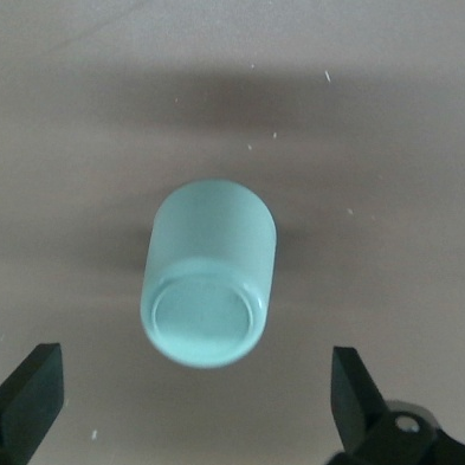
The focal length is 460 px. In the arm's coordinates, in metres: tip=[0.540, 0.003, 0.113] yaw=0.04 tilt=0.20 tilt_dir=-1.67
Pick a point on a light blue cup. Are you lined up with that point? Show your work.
Light blue cup: pixel (210, 266)
Spot straight below the gripper: (208, 310)
Gap right in the picture ≈ 0.001 m
Gap up in the picture ≈ 0.020 m
Picture right, in the arm's axes = (cos(yaw), sin(yaw)) = (cos(0.04), sin(0.04)) = (0.999, 0.040)
Picture up, in the arm's axes = (-sin(yaw), cos(yaw)) = (-0.040, 0.999)
Move = gap right × picture right + gap up × picture up = 0.001 × (0.999, 0.040) + 0.020 × (-0.040, 0.999) = (0.000, 0.020) m
Target = tip + move = (0.540, 0.003) + (0.000, 0.020) = (0.540, 0.023) m
Distance to move = √(0.000² + 0.020²) = 0.02000 m
Lined up (within 0.02 m)? 0.02000 ≥ 0.02, so no
